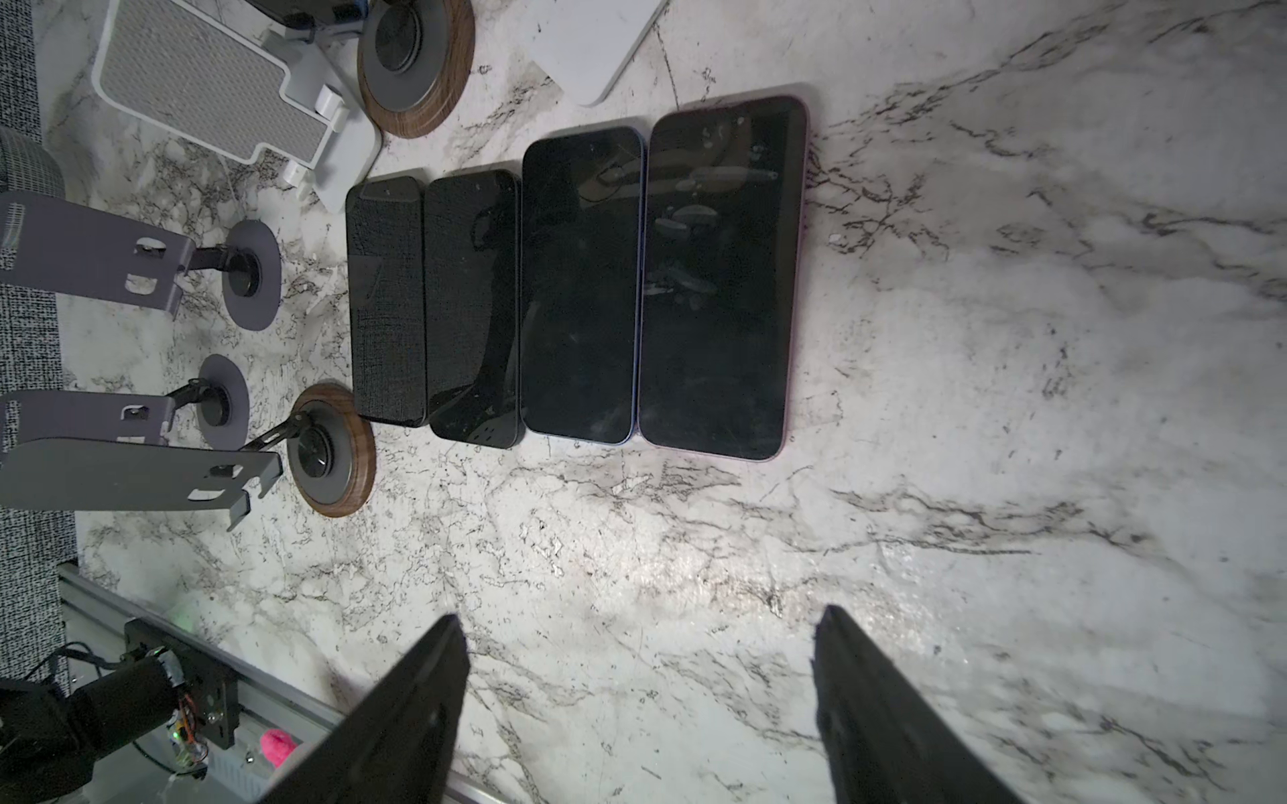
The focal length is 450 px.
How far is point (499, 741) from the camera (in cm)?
28.7
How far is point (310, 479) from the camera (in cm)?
33.4
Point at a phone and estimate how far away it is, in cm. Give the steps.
Location: (726, 157)
Endpoints: (644, 270), (795, 280)
Apparent span = sqrt((795 - 644)^2 + (280 - 270)^2) = 151 px
Real span: about 6.8 cm
Distance from the camera = focal length * real span / apparent span = 450 * 6.8 / 151 = 20.3 cm
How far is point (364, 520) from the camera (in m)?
0.328
